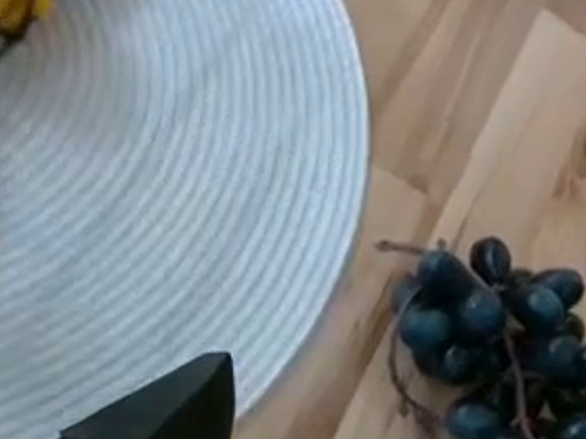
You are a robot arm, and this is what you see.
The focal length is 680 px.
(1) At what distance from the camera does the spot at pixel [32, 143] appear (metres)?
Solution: 0.267m.
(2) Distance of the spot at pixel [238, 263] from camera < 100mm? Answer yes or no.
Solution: No.
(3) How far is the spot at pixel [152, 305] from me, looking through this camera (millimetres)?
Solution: 252mm.
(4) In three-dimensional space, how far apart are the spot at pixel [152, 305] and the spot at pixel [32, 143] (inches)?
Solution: 3.0in.
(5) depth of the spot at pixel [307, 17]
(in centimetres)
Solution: 32.0cm.
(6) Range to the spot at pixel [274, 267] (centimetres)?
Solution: 26.8cm.
